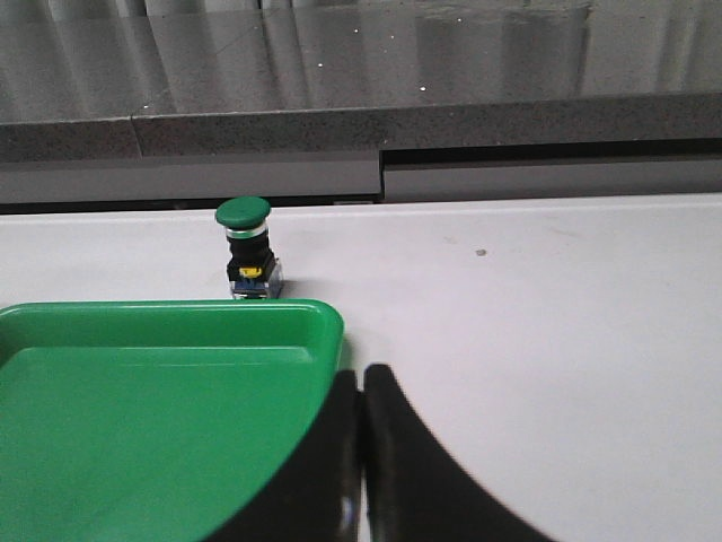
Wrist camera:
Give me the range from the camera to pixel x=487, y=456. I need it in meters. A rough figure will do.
about 0.29 meters
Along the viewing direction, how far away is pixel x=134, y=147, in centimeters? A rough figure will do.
about 52 centimeters
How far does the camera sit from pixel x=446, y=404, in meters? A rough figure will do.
about 0.32 meters
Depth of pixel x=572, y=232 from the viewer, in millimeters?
about 475 millimeters
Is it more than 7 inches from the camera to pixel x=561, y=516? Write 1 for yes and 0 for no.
1
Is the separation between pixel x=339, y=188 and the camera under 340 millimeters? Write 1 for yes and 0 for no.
0
